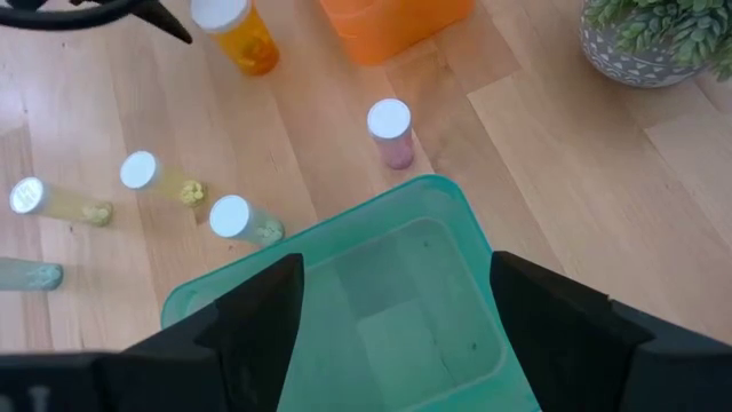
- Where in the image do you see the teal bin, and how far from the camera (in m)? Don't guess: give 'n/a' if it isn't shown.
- (378, 299), 0.259m
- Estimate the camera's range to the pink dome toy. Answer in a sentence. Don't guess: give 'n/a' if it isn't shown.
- n/a
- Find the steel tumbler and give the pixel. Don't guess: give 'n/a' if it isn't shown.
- n/a
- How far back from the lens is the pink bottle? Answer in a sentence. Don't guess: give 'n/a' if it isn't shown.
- The camera is separated from the pink bottle by 0.222m.
